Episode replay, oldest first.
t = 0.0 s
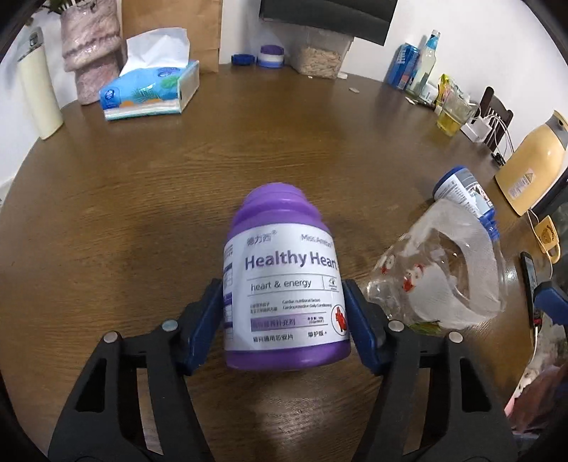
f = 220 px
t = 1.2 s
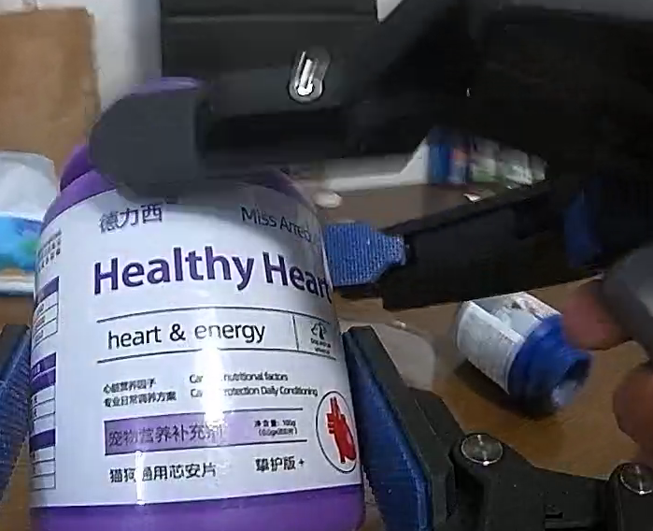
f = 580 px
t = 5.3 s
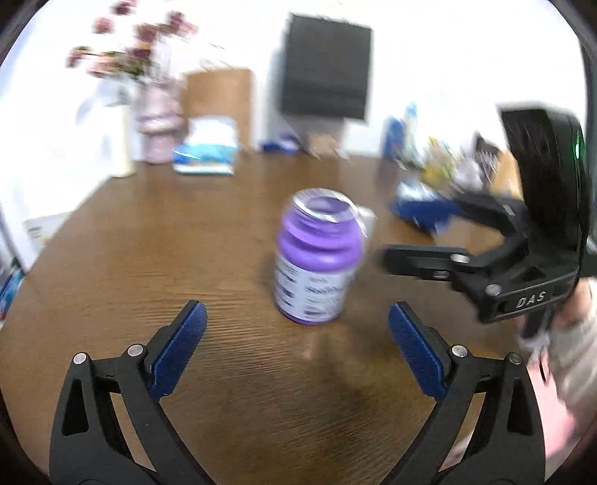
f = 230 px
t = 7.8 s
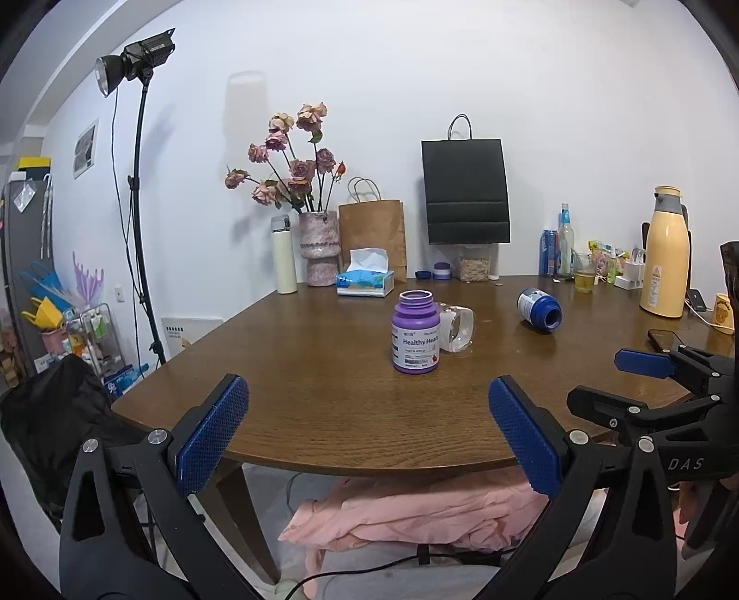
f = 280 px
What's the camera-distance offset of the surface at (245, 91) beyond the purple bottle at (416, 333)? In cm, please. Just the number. 50.5
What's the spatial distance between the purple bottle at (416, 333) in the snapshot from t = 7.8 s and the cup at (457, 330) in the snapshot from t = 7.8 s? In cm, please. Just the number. 10.9
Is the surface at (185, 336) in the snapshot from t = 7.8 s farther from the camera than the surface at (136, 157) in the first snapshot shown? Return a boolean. true
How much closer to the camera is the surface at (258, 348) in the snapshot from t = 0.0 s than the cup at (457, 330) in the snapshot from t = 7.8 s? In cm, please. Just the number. 33.8
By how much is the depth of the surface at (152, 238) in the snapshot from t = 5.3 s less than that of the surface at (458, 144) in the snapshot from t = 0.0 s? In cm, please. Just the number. 13.0
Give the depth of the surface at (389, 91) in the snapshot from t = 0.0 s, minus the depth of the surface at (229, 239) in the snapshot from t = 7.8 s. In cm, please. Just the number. -54.2
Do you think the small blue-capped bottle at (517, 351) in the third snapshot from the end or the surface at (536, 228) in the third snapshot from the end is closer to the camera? surface at (536, 228) in the third snapshot from the end
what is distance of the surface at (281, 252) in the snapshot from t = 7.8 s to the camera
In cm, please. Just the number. 81.0
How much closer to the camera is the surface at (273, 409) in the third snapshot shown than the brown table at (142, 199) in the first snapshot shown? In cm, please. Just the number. 4.2
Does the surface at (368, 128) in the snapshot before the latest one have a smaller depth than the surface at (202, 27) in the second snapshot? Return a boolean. false
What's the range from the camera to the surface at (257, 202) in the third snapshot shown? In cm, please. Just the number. 37.7
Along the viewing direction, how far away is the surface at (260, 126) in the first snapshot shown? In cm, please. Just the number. 25.1
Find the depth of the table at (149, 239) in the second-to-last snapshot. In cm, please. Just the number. 26.5
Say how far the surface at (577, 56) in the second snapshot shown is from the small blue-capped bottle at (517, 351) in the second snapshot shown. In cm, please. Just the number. 30.9
